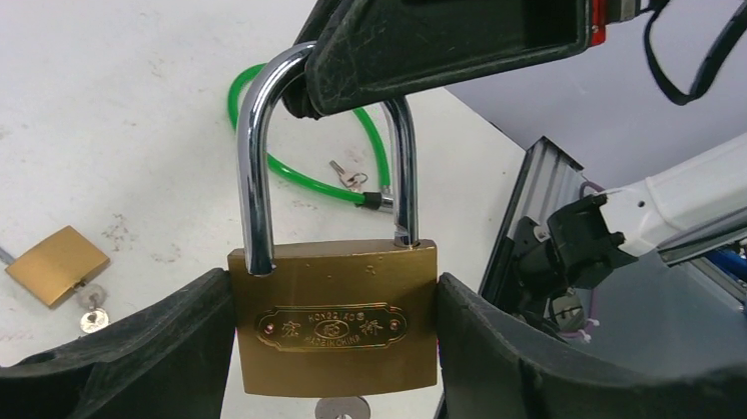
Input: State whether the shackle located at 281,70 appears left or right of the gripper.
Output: Left
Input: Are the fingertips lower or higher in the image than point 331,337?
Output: Higher
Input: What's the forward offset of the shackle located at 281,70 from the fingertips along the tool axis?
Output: Approximately 2.0 centimeters
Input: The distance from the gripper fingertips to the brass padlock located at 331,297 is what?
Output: Approximately 1.4 centimeters
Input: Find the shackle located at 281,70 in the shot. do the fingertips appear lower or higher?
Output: Lower
